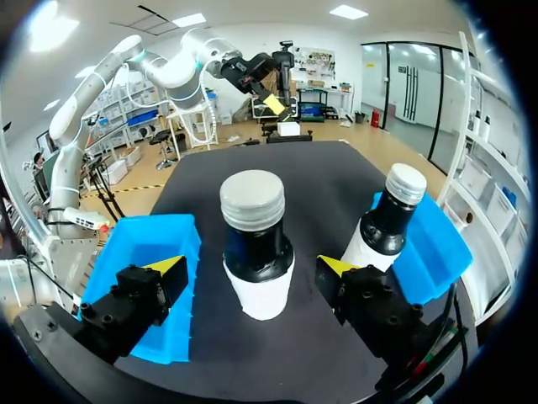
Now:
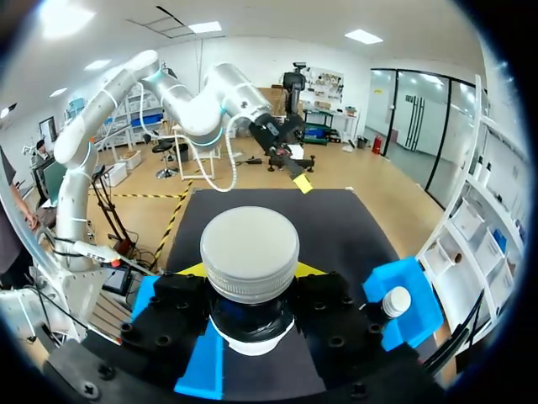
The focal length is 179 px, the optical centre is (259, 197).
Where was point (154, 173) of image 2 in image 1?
[154, 166]
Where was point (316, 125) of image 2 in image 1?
[312, 104]
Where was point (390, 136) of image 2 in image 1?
[387, 109]
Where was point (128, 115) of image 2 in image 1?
[123, 115]
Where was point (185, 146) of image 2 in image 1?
[181, 135]
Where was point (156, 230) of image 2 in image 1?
hidden
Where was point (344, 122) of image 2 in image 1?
[339, 98]
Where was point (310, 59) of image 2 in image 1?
[298, 40]
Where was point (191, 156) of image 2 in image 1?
[189, 145]
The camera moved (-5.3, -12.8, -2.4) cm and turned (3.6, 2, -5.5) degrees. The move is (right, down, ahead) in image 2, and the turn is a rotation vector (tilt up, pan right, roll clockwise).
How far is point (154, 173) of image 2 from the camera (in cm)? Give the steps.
Same point in image 1: (154, 166)
Lens distortion: too large to triangulate
Estimated depth ≈ 227.4 cm
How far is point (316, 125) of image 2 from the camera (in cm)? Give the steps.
Same point in image 1: (312, 104)
Lens distortion: too large to triangulate
Estimated depth ≈ 361.2 cm
